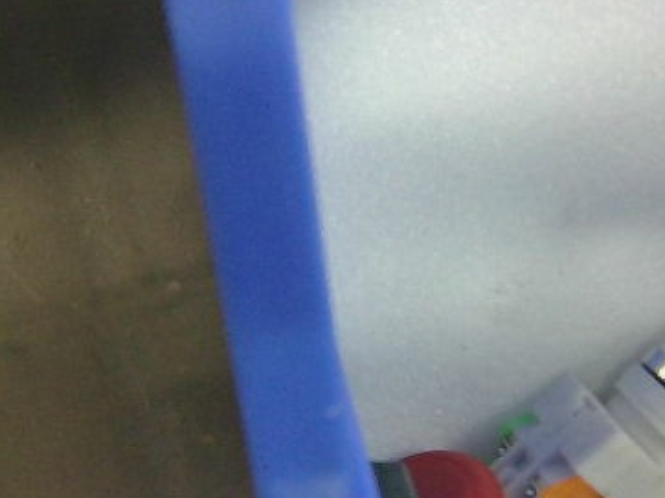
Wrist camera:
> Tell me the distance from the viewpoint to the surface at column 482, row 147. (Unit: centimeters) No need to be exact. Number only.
22
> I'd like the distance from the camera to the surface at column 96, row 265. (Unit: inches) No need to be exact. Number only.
9
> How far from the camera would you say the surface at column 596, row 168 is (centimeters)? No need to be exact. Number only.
23
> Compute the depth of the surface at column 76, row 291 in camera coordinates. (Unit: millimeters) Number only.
223
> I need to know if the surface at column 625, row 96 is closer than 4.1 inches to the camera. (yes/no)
No.
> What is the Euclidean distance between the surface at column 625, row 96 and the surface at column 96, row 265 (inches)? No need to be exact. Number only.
6
